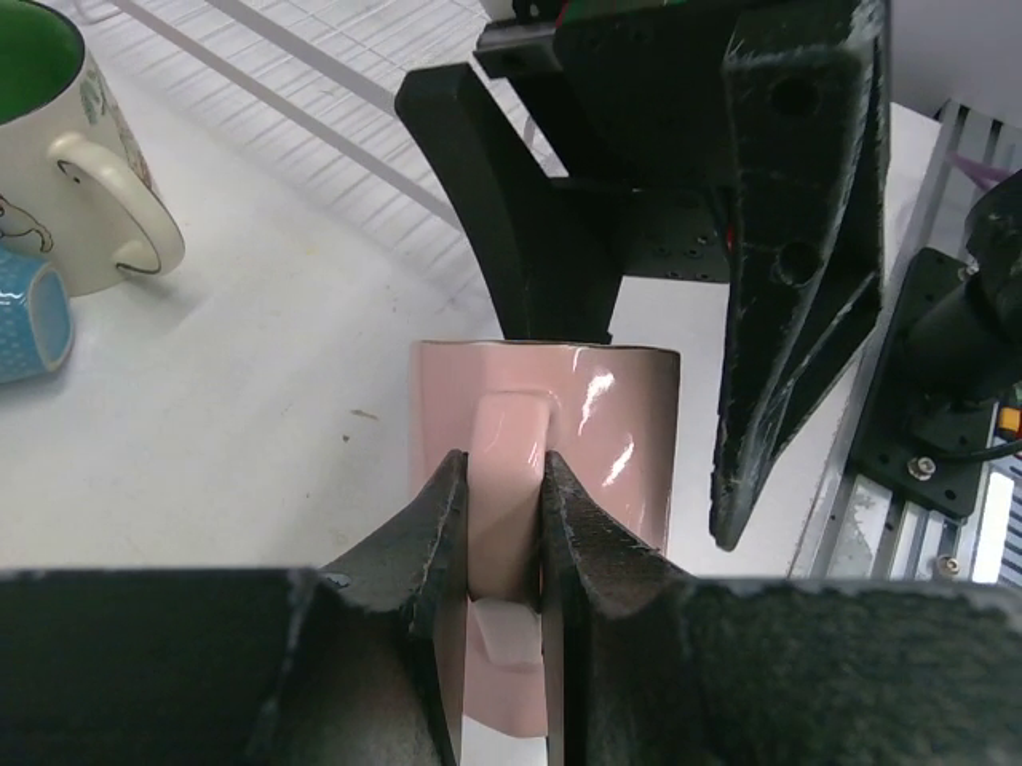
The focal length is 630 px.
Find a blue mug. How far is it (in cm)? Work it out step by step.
Location: (27, 321)
Opposite edges: (37, 259), (37, 375)
Span in pixels = 375 - 259 = 116 px
Real span ≈ 5.6 cm
Depth = focal length * real span / span in pixels = 630 * 5.6 / 116 = 30.4 cm
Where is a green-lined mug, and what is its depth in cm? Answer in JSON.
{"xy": [64, 160], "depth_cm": 28.0}
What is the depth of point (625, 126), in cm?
14.6
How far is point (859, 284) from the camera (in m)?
0.16
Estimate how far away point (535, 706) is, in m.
0.16
